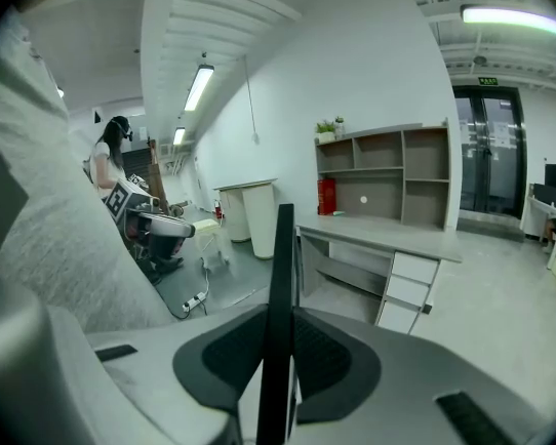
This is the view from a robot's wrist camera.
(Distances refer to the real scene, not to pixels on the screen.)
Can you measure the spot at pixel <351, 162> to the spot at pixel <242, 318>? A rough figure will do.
Approximately 1.23 metres

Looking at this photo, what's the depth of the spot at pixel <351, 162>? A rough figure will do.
Approximately 1.05 metres

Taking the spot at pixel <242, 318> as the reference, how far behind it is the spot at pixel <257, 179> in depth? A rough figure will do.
Approximately 1.95 metres

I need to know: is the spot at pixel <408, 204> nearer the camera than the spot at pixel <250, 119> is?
Yes

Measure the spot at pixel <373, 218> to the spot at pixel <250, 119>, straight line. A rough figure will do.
Approximately 1.83 metres

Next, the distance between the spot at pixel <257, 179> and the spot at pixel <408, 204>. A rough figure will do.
Approximately 1.71 metres

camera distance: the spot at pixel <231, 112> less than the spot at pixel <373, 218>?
No

